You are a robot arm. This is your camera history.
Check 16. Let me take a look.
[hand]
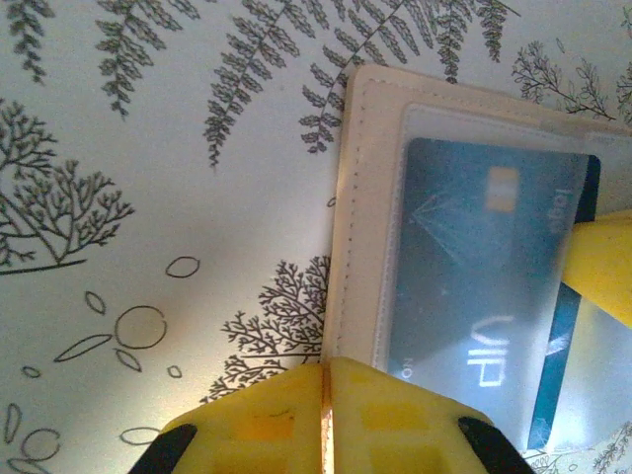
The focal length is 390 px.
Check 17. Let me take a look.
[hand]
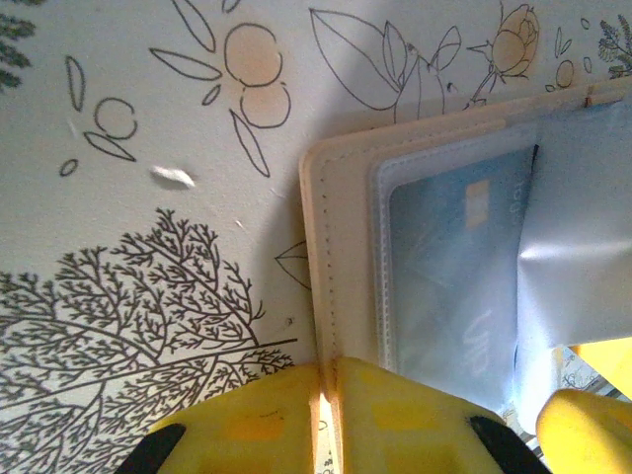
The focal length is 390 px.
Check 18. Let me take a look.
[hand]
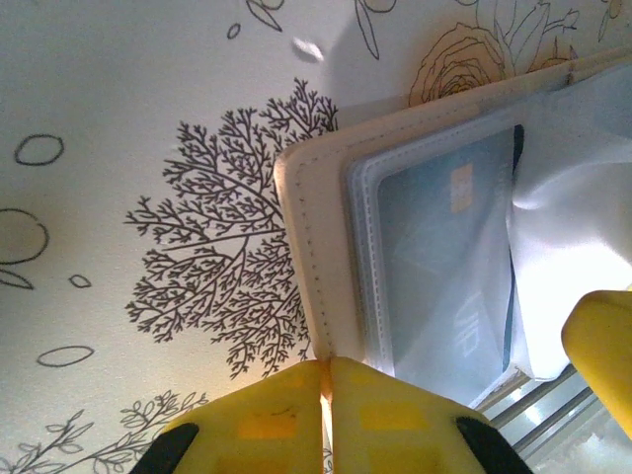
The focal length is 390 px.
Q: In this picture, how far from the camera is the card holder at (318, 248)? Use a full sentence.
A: The camera sees the card holder at (318, 248) at a depth of 3.3 inches.
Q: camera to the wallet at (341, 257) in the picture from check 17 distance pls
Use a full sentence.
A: The wallet at (341, 257) in the picture from check 17 has a depth from the camera of 3.2 inches.
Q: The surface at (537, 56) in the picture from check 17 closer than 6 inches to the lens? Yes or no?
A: yes
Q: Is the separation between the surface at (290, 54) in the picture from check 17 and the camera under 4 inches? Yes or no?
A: yes
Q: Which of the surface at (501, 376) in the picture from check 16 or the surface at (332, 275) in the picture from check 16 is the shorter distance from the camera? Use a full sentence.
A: Of the surface at (501, 376) in the picture from check 16 and the surface at (332, 275) in the picture from check 16, nearest the camera position is the surface at (332, 275) in the picture from check 16.
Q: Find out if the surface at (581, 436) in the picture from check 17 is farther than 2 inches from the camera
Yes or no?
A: yes
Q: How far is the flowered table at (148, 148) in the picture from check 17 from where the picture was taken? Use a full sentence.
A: The flowered table at (148, 148) in the picture from check 17 sits 2.4 inches from the camera.
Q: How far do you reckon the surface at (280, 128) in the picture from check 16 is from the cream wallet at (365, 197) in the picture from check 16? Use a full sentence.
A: As the crow flies, the surface at (280, 128) in the picture from check 16 to the cream wallet at (365, 197) in the picture from check 16 is 1.0 inches.
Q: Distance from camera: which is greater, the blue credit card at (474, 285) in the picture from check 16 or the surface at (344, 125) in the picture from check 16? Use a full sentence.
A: As for the blue credit card at (474, 285) in the picture from check 16 and the surface at (344, 125) in the picture from check 16, the farther away is the blue credit card at (474, 285) in the picture from check 16.
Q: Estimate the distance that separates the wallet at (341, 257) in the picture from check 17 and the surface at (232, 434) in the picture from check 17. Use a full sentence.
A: In the real scene, the wallet at (341, 257) in the picture from check 17 and the surface at (232, 434) in the picture from check 17 are separated by 1.5 inches, point to point.
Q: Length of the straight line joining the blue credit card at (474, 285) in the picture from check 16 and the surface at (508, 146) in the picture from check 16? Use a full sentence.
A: In the real scene, the blue credit card at (474, 285) in the picture from check 16 and the surface at (508, 146) in the picture from check 16 are separated by 1.6 inches, point to point.
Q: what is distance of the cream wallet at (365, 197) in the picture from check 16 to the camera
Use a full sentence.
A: The camera depth at the cream wallet at (365, 197) in the picture from check 16 is 3.6 inches.
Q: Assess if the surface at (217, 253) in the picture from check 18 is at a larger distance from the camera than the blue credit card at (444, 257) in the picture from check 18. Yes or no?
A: no
